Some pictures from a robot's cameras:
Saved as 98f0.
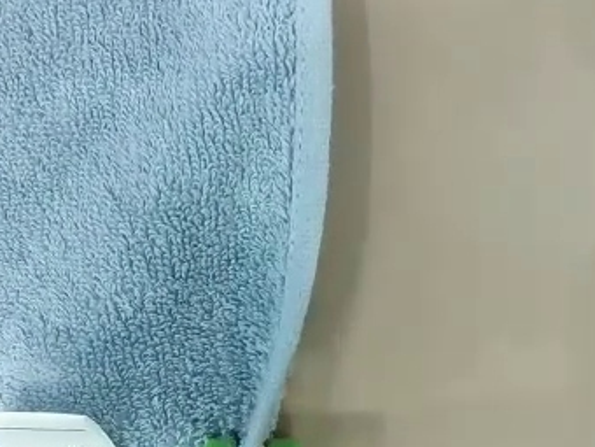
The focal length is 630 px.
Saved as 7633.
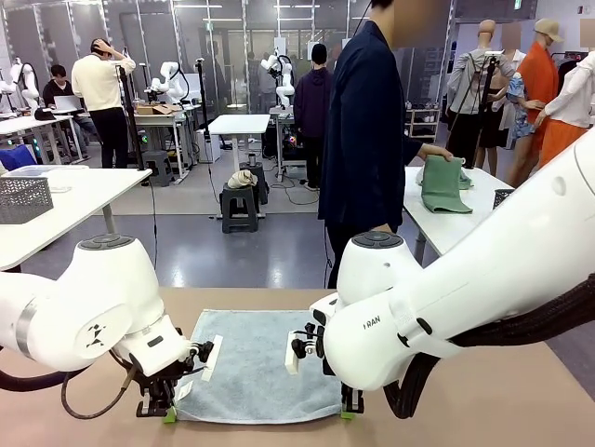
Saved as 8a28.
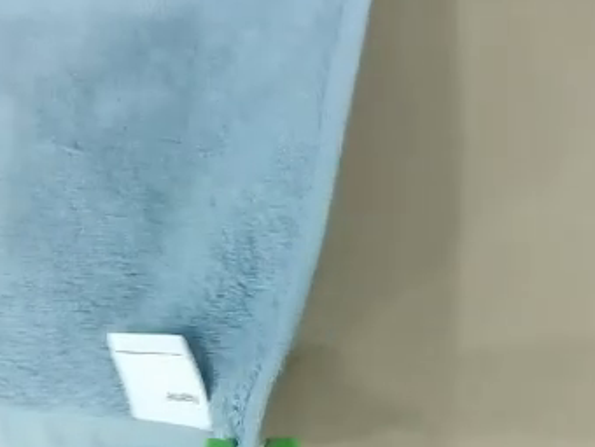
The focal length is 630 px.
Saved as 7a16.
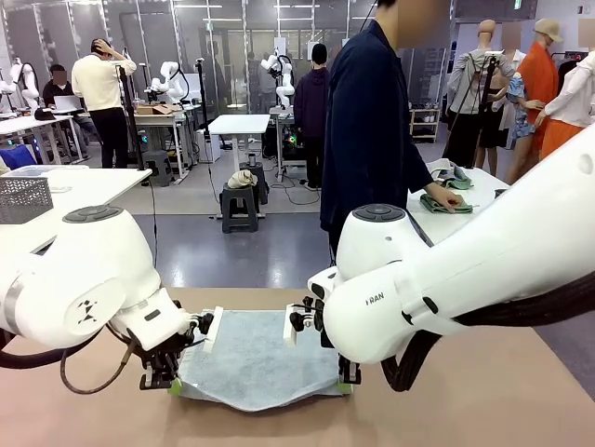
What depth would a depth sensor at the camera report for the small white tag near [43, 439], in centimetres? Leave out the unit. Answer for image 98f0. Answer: 14.8
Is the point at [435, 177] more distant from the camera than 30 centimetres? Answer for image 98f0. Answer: No.
